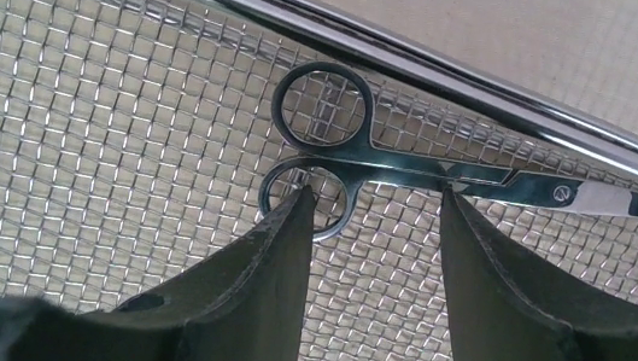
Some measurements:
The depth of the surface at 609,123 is 14.6 cm.
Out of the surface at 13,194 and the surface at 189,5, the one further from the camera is the surface at 13,194.
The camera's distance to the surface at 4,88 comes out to 14.5 cm.
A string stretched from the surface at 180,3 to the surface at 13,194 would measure 7.4 cm.
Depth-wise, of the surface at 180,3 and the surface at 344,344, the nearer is the surface at 180,3.
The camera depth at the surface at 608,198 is 14.8 cm.
